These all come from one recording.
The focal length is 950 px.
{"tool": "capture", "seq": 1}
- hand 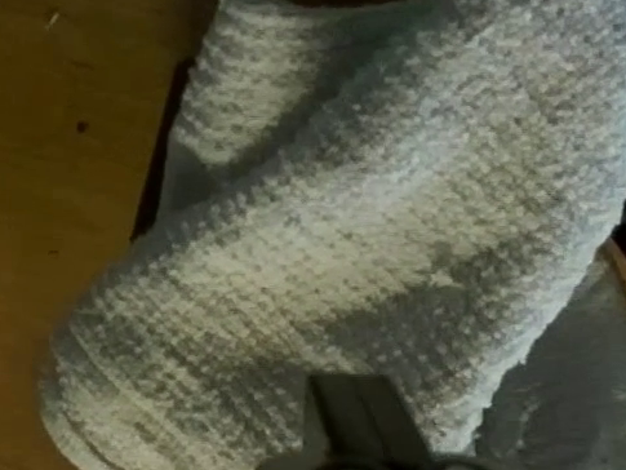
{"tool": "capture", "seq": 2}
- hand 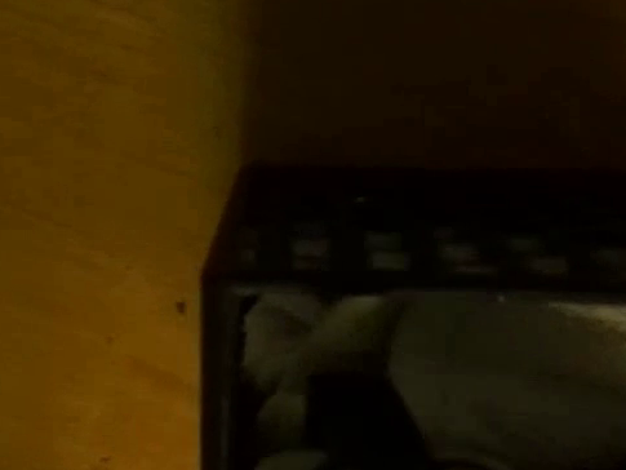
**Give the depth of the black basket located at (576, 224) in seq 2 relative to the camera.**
22.9 cm from the camera.

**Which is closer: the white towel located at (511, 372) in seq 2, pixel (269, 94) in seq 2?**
The white towel located at (511, 372) in seq 2 sits closer.

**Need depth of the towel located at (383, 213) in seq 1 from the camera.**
Close to 20.2 cm.

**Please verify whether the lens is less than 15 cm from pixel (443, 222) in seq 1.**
no

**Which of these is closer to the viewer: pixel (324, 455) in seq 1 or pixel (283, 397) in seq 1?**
It's pixel (324, 455) in seq 1.

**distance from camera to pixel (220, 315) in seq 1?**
About 21.5 cm from the camera.

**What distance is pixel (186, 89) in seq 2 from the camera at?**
Depth: 30.1 cm.

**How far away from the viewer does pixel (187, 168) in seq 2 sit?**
Pixel (187, 168) in seq 2 sits about 30.7 cm away.

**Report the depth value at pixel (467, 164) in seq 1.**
The depth is 19.7 cm.

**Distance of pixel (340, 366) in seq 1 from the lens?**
20.7 cm from the camera.

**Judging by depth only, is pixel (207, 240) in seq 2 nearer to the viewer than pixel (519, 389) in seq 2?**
no

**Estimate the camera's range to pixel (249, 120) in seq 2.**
30.4 cm or so.

